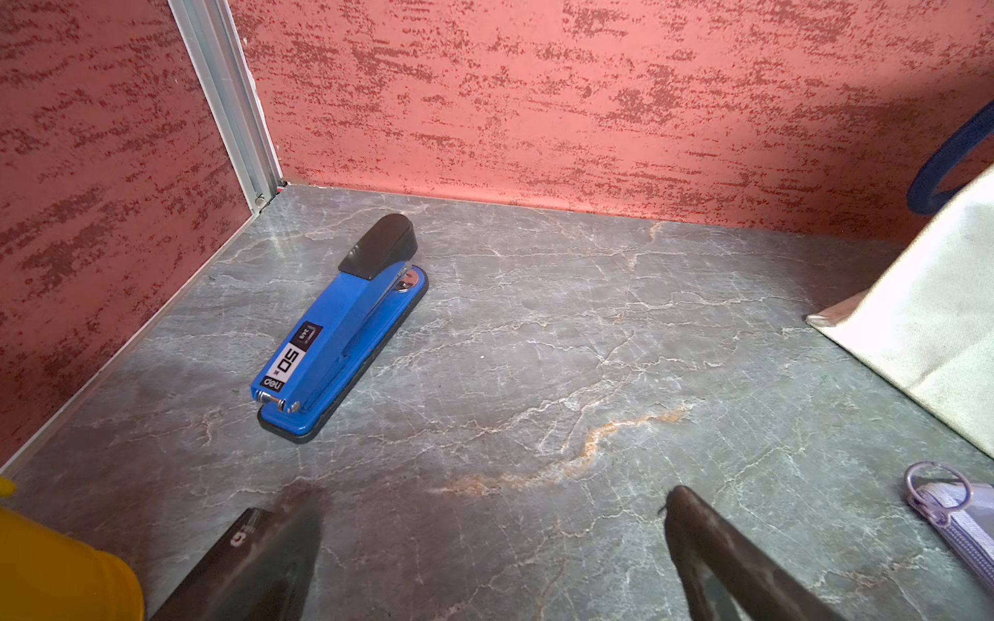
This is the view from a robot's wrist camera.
<question>the blue stapler, width
No need to be exact.</question>
<answer>0.05m</answer>
